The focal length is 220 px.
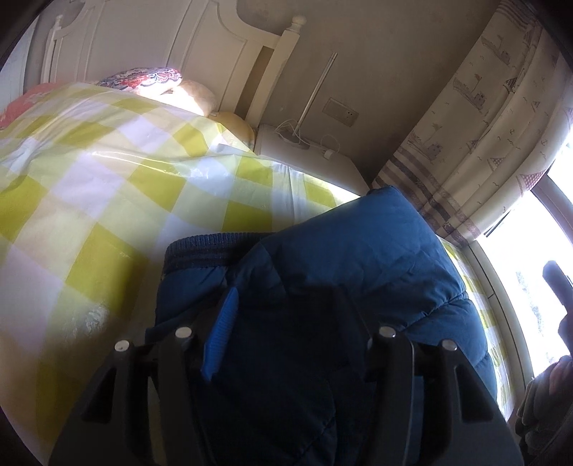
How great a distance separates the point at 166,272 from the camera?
12.1cm

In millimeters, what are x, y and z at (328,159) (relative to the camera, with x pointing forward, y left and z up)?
(918, -188, 337)

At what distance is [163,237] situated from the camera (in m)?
0.18

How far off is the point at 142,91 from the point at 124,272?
0.67 meters

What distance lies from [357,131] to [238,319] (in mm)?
1131

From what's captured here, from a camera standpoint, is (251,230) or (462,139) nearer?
(251,230)

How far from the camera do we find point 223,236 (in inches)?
5.52

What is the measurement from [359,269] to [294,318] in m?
0.05

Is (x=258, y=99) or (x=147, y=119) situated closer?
(x=147, y=119)

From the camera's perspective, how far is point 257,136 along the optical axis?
84.7 centimetres

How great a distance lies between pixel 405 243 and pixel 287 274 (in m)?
0.09

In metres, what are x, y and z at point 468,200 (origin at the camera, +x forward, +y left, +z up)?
(0.524, -0.585, 0.116)

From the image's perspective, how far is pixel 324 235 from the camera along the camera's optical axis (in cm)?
13.8

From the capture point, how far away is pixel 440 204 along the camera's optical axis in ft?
2.29

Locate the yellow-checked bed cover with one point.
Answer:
(90, 186)

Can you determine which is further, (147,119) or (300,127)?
(300,127)

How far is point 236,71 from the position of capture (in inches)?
29.04

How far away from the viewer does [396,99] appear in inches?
33.78
